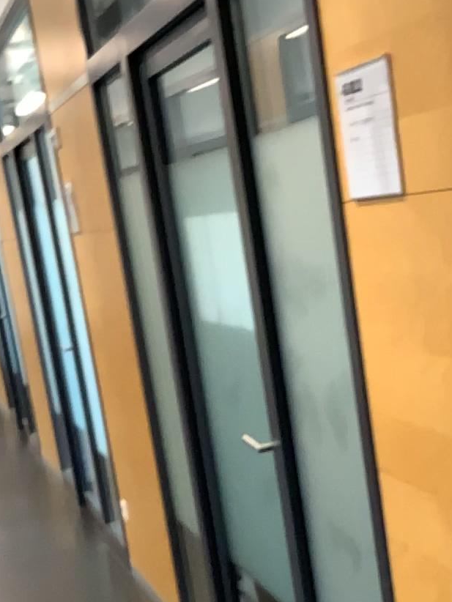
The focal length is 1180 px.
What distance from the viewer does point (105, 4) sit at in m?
4.87

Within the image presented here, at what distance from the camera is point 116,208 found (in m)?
4.21

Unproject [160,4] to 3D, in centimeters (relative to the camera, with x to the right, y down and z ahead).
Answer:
(-16, -71, 296)

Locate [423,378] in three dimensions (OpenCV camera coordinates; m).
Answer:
(0.32, 0.13, 1.91)

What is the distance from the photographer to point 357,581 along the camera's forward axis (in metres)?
2.43

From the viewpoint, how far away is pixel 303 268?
2481 mm

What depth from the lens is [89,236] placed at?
15.2 feet

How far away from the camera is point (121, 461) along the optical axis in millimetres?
4604

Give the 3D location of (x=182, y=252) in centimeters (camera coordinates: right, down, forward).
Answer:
(-13, -14, 358)

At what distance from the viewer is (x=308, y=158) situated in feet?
7.90

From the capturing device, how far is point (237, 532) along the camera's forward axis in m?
3.44

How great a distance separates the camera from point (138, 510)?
4.59 meters
